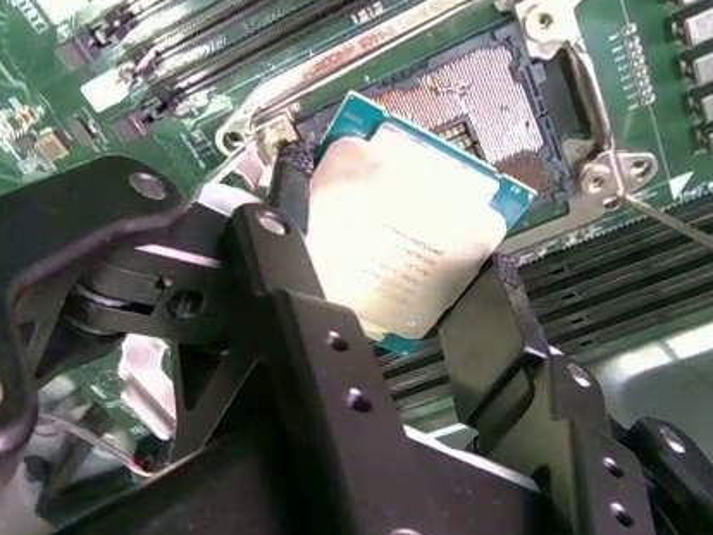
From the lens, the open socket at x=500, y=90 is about 6.7 inches away.
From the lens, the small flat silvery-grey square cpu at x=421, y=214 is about 5.8 inches away.
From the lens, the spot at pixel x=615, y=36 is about 6.6 inches away.
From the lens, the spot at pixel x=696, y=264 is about 7.9 inches away.
